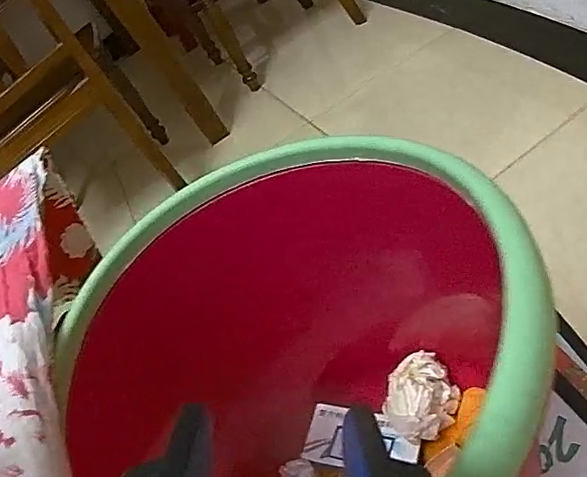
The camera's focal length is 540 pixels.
Measured from the camera, the farther of the crumpled white paper wad seen at x=421, y=387 and the basin seen at x=523, y=317 is the crumpled white paper wad.
Relative to the camera, the point at x=403, y=187 sits at a depth of 10.4 inches.
In this photo, of the point at x=489, y=350 and the point at x=218, y=92, the one closer to the camera is the point at x=489, y=350.
Of the two, the point at x=56, y=323 and the point at x=311, y=269, the one nearest the camera is the point at x=56, y=323.
The image puts the point at x=551, y=398 at a depth of 14.3 inches.
The depth at the point at x=252, y=277 is 13.4 inches.
